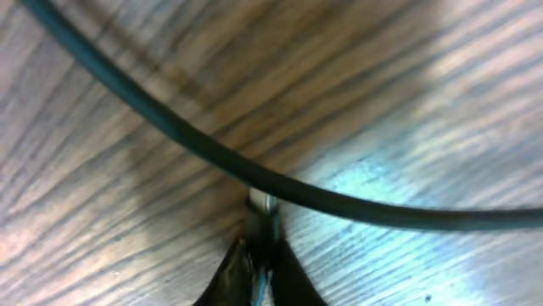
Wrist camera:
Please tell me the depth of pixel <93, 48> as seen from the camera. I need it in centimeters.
6.9
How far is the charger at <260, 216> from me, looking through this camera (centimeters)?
8.7
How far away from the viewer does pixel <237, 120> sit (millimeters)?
78
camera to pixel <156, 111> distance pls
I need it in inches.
3.0
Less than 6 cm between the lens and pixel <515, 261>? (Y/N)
N.
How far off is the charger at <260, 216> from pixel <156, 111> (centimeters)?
4.4
